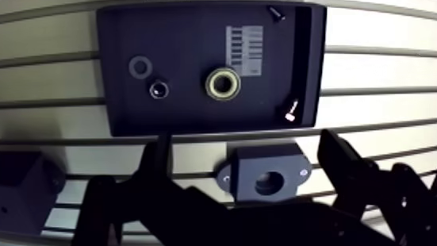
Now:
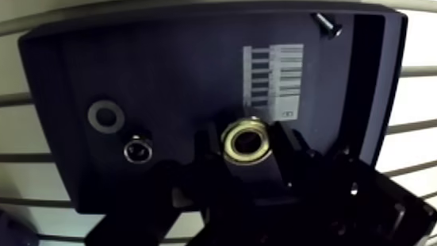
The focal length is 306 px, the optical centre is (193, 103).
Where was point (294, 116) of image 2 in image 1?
[259, 73]
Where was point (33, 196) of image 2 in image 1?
[74, 136]
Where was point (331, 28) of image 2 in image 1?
[279, 16]
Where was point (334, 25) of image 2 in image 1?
[281, 14]
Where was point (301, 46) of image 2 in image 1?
[261, 27]
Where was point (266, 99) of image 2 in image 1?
[241, 60]
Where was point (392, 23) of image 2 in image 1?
[316, 12]
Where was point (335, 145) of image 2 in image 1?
[289, 96]
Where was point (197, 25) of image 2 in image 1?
[200, 13]
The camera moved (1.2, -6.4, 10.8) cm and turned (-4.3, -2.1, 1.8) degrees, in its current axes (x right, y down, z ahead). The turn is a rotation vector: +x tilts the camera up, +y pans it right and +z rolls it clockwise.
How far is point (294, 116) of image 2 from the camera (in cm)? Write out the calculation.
Match in image 1: (259, 73)
Lens distortion: too large to triangulate
Depth by eye: about 18.7 cm
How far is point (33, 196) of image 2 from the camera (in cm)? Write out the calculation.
Match in image 1: (74, 136)
Lens distortion: too large to triangulate
Depth by eye: about 22.7 cm
